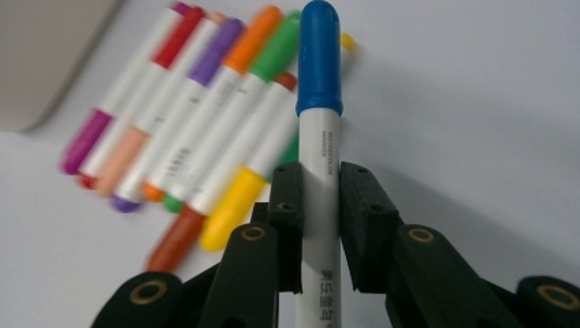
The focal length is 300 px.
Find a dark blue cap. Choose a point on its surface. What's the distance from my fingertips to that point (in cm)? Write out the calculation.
Where the fingertips would meet: pixel (313, 181), depth ≈ 11.2 cm
Dark blue cap: pixel (318, 70), depth ≈ 9.1 cm
Ahead = object depth - fingertip depth = 9.1 - 11.2 = -2.1 cm
Right of the fingertips ≈ 0.0 cm
Down from the fingertips ≈ -3.5 cm
Total distance = sqrt(ahead^2 + right^2 + down^2) = sqrt((-2.1)^2 + 0.0^2 + (-3.5)^2) = 4.1 cm
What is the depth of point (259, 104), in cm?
16.5
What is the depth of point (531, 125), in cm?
13.8
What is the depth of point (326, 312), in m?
0.083
